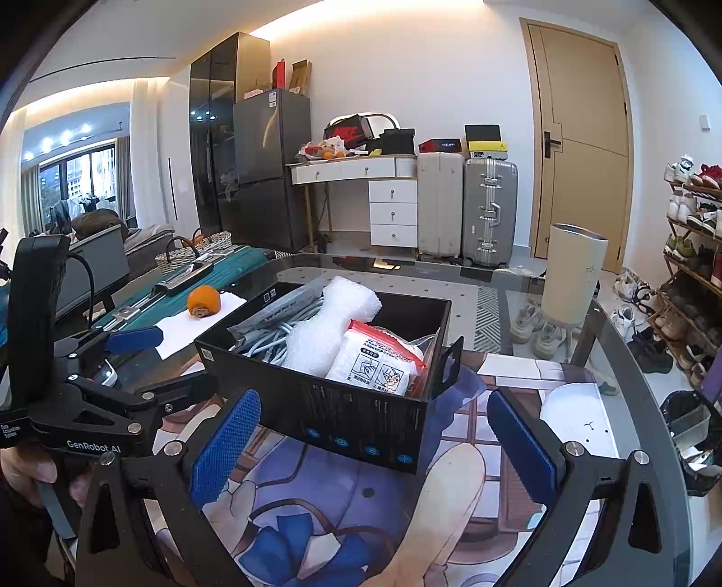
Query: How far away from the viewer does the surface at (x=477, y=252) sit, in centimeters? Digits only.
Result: 169.3
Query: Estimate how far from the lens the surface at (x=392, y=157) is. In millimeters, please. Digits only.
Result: 1624
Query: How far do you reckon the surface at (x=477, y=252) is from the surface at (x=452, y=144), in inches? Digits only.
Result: 31.9
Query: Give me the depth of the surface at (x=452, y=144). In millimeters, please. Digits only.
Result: 1650
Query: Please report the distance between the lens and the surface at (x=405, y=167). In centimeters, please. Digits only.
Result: 165.5
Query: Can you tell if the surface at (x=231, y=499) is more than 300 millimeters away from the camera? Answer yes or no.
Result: No
